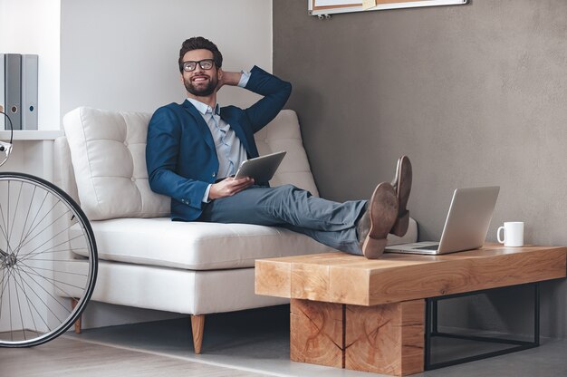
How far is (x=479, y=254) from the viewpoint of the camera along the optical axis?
370 cm

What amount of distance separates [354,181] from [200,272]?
1.32 metres

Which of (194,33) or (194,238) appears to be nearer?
(194,238)

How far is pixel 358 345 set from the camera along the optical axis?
3379 millimetres

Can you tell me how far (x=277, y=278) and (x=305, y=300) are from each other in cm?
16

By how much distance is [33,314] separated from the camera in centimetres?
418

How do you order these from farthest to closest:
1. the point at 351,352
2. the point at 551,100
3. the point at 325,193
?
the point at 325,193 > the point at 551,100 > the point at 351,352

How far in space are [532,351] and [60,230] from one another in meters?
2.01

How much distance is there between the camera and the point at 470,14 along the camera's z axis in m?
4.28

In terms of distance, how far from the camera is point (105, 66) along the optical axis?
4359 mm

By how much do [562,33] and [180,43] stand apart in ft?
5.84

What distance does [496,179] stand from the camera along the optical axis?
4.22 meters

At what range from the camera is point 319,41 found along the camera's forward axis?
4867 mm

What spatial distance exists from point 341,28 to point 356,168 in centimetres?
69

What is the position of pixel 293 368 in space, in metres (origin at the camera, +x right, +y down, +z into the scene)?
(0.04, 0.63, 3.39)

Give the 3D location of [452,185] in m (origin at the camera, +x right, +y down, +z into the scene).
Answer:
(0.76, -0.01, 4.37)

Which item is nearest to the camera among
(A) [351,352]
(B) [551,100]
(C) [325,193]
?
(A) [351,352]

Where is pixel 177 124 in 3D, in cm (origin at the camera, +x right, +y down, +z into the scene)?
(-46, -28, 418)

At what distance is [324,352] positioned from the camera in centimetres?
346

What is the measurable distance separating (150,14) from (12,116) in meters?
0.82

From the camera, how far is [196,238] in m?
3.56

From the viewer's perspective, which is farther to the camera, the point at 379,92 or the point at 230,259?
the point at 379,92

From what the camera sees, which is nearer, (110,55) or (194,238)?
(194,238)
